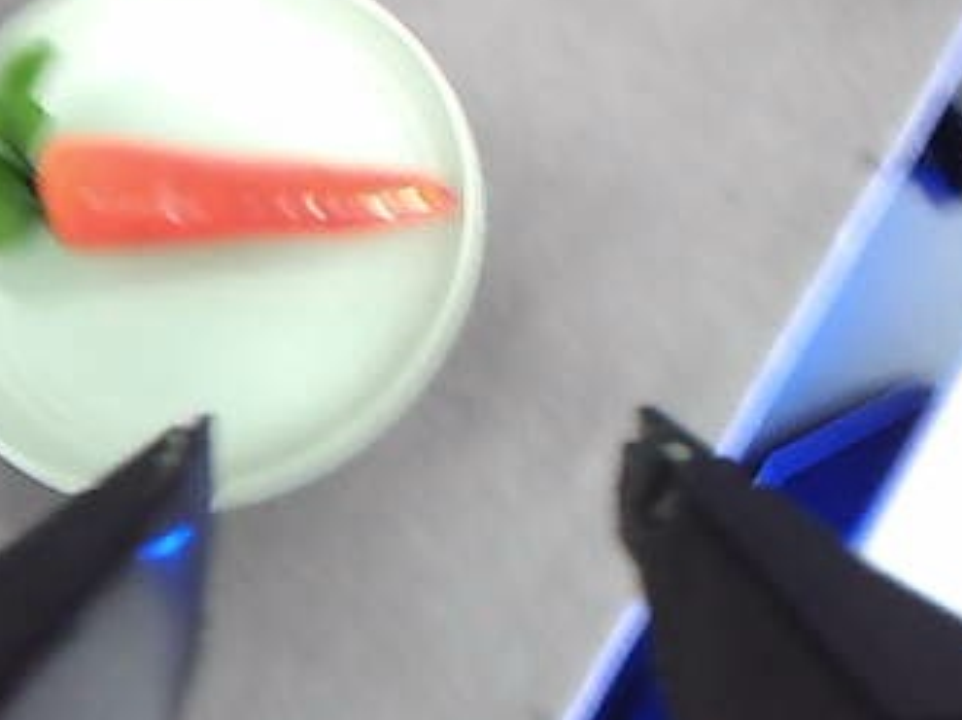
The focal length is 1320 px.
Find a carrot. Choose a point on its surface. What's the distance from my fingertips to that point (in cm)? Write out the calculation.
Where the fingertips would meet: at (419, 456), depth: about 13.3 cm
Carrot: at (112, 193), depth: about 45.3 cm
Ahead = object depth - fingertip depth = 45.3 - 13.3 = 32.0 cm
Right of the fingertips: about -10.6 cm
Down from the fingertips: about -2.5 cm
Distance = sqrt(ahead^2 + right^2 + down^2) = sqrt(32.0^2 + (-10.6)^2 + (-2.5)^2) = 33.8 cm
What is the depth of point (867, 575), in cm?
9.5
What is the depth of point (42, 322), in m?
0.472
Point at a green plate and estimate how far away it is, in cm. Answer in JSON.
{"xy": [304, 345], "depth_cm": 46.3}
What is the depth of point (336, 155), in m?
0.484
